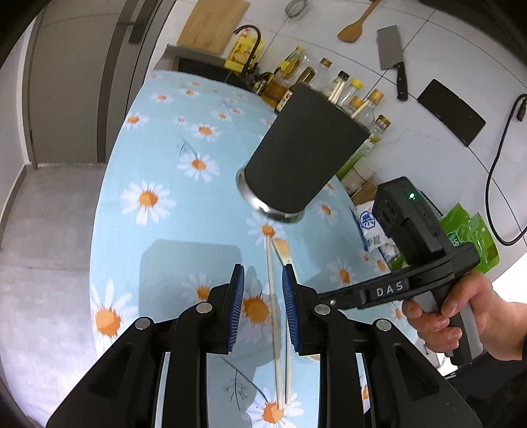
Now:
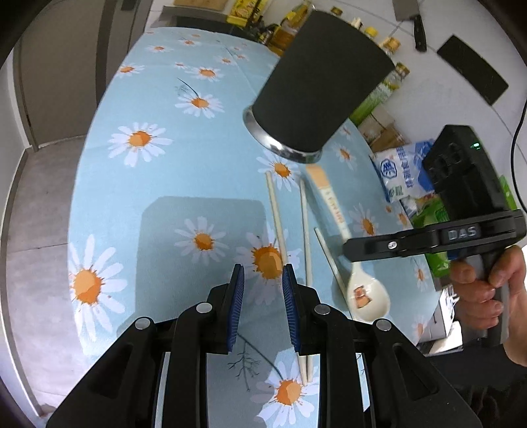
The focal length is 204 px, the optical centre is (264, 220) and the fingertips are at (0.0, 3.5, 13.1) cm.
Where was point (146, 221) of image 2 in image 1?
[156, 272]
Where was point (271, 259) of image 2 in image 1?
[258, 307]
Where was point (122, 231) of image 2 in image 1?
[137, 280]
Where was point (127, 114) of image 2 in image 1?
[135, 170]
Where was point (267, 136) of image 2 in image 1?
[256, 198]
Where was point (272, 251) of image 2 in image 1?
[258, 302]
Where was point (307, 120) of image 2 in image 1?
[291, 188]
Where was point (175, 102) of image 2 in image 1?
[177, 162]
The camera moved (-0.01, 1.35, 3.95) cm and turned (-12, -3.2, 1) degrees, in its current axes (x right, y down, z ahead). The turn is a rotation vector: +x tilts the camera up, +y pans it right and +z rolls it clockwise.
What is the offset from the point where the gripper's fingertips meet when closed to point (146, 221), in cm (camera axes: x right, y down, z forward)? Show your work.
Same point in image 1: (156, 272)
Lens distortion: large, but it has little effect on this depth
With the camera's turn undone = (156, 272) rotated by (12, 3.2, -1) degrees = (174, 229)
Disparity in x = 174 - 146 = 28 px
Pixels from centre = 174 - 264 = -90 px
Depth = (focal length × move right - pixels from centre × move ahead) / disparity = (204 × (-0.01) - (-90) × 3.95) / 28 = (-2.04 - (-355.5)) / 28 = 353.46 / 28 = 12.6 cm
Right of the camera ≈ -8.4 cm
Down from the camera ≈ 0.1 cm
From the fingertips = (right, down, depth) - fingertips = (-8.4, 0.1, 12.6) - (0.0, 3.5, 13.1) = (-8.4, -3.4, -0.5) cm
If I closed now, would that point be between the fingertips? no
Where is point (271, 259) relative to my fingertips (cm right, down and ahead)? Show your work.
Same point in image 1: (258, 307)
Lens distortion: small
With the camera's turn undone = (258, 307) rotated by (12, 3.2, -1) degrees = (271, 260)
Disparity in y = 260 - 259 = 1 px, too small to triangulate
Depth ≈ 15.7 cm
Right of the camera = (x - centre x) × depth / focal length = (271 - 264) × 15.7 / 204 = 0.5 cm
Down from the camera = (y - centre y) × depth / focal length = (259 - 220) × 15.7 / 204 = 3.0 cm
From the fingertips = (right, down, depth) - fingertips = (0.5, 3.0, 15.7) - (0.0, 3.5, 13.1) = (0.5, -0.5, 2.6) cm
If I closed now, would that point be between the fingertips? no
